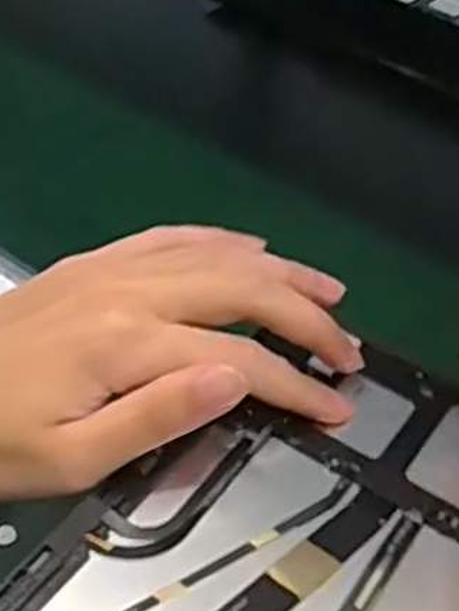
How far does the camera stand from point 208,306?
0.306 meters

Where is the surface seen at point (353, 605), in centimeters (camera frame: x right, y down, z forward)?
(3.6, 8.7, 27.0)

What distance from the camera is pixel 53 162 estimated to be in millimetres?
621

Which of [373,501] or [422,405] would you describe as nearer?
[373,501]

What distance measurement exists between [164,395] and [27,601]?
2.84 inches

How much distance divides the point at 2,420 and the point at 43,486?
24 mm

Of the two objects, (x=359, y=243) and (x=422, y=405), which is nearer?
(x=422, y=405)

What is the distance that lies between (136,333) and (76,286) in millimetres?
34

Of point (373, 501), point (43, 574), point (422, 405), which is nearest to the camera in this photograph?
point (43, 574)

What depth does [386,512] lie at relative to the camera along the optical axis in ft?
0.984

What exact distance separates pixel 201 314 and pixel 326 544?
8.3 centimetres

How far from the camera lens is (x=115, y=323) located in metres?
0.292

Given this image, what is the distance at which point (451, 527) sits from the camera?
29.8 centimetres

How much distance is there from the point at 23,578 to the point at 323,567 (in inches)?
3.52

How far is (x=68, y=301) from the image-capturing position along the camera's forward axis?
1.000ft

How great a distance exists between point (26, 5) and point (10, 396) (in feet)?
2.091

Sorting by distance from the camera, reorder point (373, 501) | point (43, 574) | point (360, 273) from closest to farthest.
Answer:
1. point (43, 574)
2. point (373, 501)
3. point (360, 273)

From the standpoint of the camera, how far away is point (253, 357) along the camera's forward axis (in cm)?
31.0

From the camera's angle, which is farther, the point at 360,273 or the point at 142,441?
the point at 360,273

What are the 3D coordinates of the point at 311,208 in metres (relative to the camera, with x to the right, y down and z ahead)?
(0.055, -0.064, 0.631)

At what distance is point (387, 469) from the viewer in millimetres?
311

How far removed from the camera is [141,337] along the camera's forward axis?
29.0 cm

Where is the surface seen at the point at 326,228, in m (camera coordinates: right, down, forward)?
(0.065, -0.051, 0.631)
